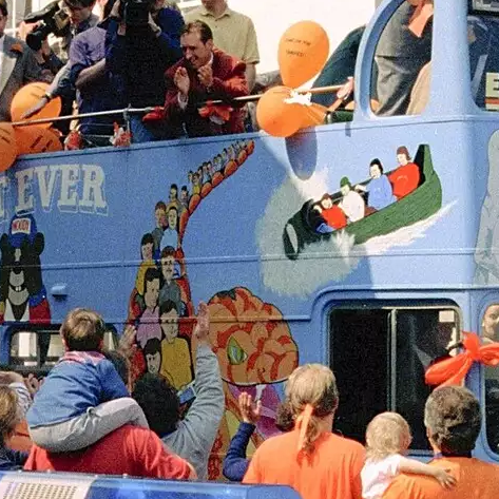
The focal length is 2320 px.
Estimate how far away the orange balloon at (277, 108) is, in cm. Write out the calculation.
Endpoints: (280, 85), (280, 138)
True size ≈ 28.8 cm
Size in the image = 138 − 85 = 53 px
Distance = focal length × true size / size in the image = 2320 × 28.8 / 53 = 1260.7 cm
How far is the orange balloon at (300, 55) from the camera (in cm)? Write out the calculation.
Endpoints: (299, 21), (299, 88)
True size ≈ 37.7 cm
Size in the image = 88 − 21 = 67 px
Distance = focal length × true size / size in the image = 2320 × 37.7 / 67 = 1305.4 cm
